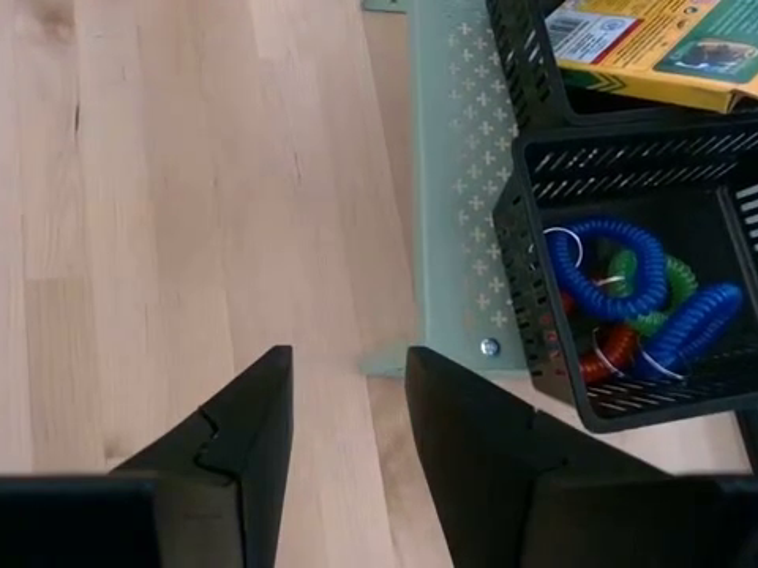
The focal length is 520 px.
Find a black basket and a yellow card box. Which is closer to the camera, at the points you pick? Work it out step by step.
Black basket: pixel (665, 179), depth ~ 24.6 cm
Yellow card box: pixel (700, 54), depth ~ 20.8 cm
Comparison: 20.8 < 24.6
Closer: yellow card box
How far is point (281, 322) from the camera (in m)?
0.379
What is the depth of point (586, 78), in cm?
23.0
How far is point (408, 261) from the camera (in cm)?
39.9
